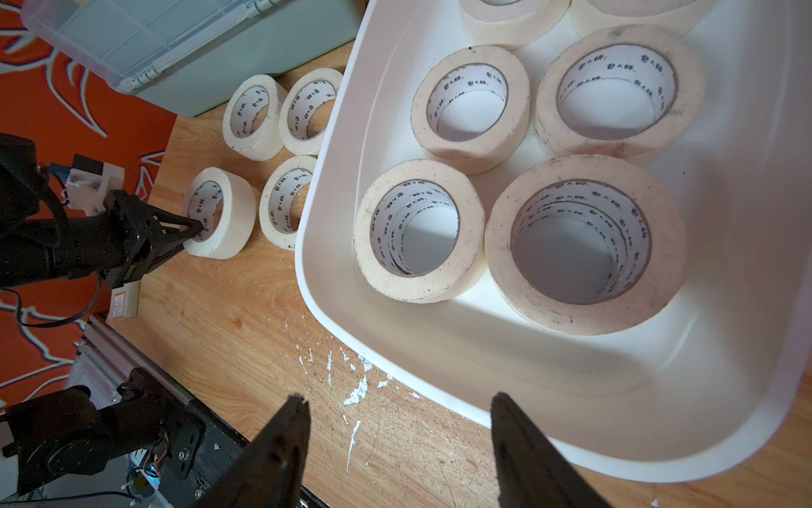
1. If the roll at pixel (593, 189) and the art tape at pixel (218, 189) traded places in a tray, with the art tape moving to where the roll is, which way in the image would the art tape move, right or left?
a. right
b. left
a
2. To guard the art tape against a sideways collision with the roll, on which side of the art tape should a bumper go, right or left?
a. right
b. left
a
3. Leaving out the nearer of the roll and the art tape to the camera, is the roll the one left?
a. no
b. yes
a
